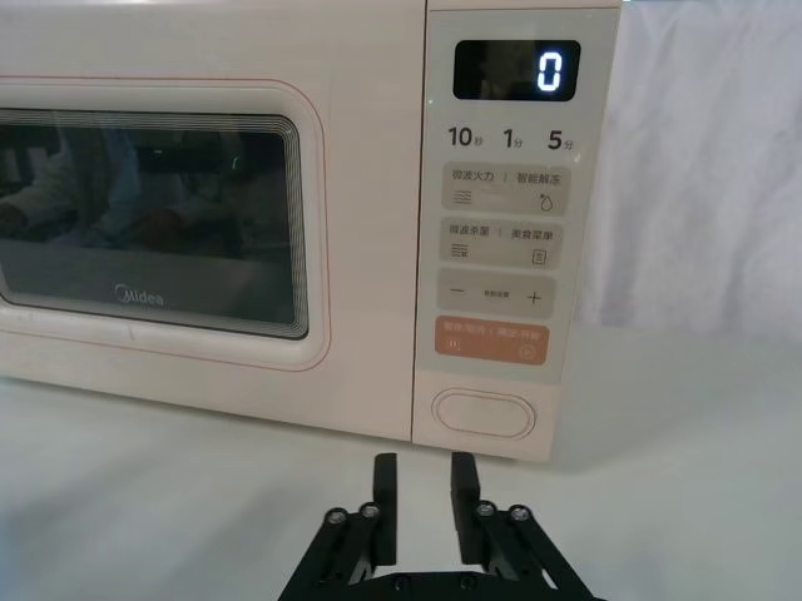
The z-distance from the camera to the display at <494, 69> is 8.3 inches.
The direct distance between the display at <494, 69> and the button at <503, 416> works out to 7.0 inches.
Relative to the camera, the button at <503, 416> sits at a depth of 10.9 inches.
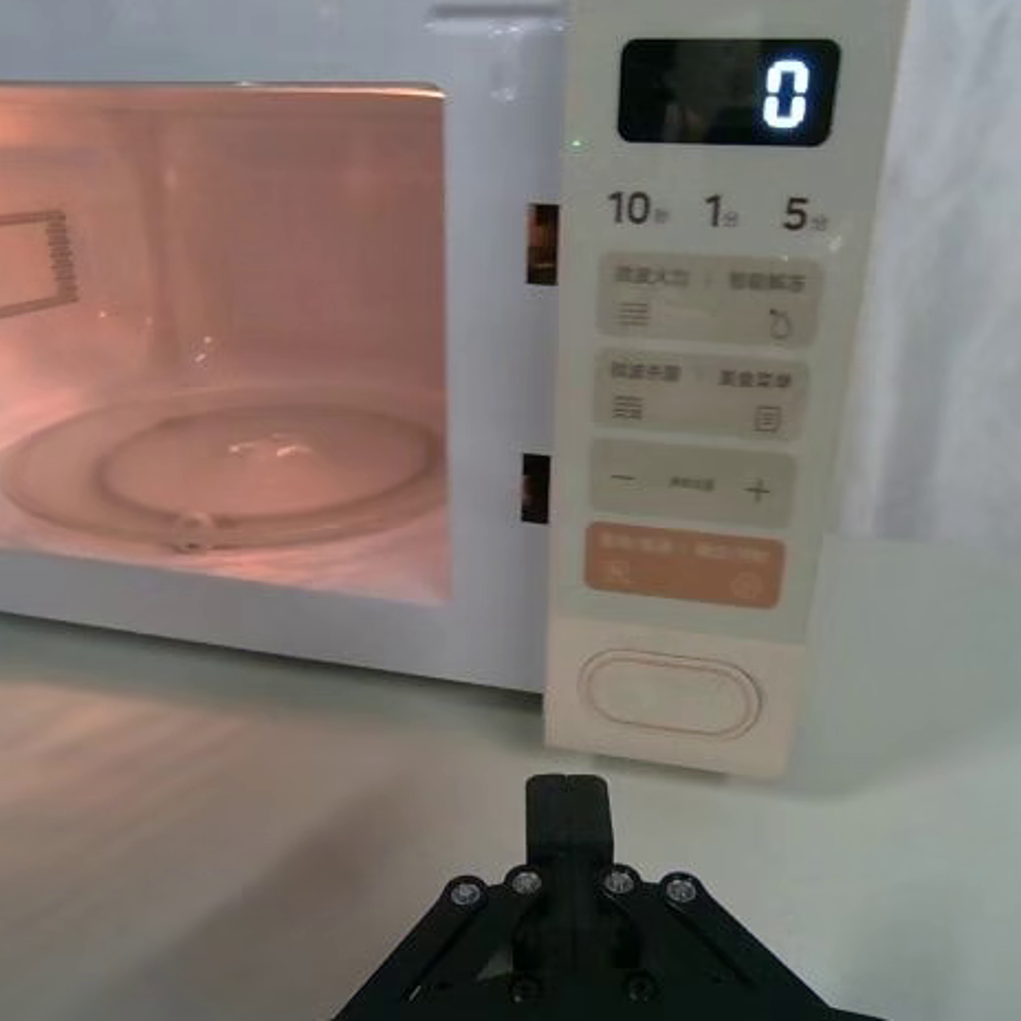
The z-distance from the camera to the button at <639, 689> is 11.0 inches.
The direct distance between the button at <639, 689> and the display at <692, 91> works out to 6.9 inches.
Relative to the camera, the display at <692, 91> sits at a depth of 8.3 inches.
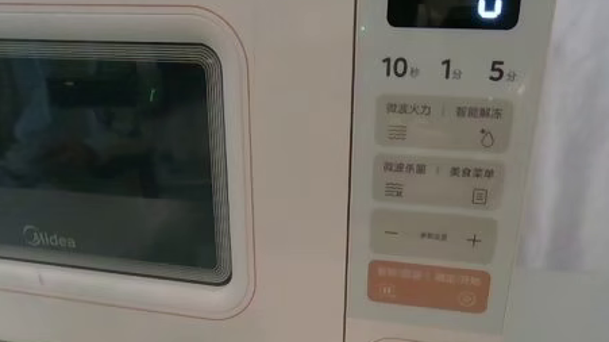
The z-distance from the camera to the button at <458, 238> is 9.7 inches.
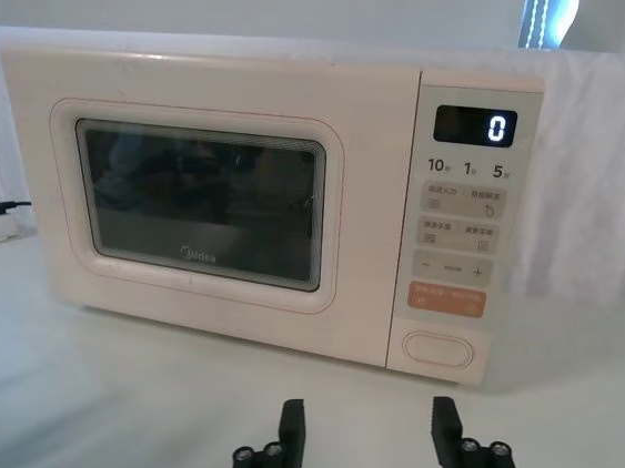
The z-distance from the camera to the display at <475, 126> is 11.4 inches.
